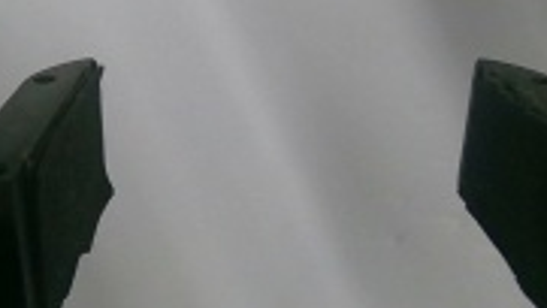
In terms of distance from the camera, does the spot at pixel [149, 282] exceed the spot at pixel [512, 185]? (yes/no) Yes
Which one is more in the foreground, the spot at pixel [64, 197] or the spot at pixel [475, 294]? The spot at pixel [64, 197]
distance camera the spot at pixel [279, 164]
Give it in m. About 0.198m
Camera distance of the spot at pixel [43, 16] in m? About 0.186m
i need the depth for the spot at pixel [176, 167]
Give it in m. About 0.198m
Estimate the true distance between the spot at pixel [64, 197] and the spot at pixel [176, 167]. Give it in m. About 0.111m
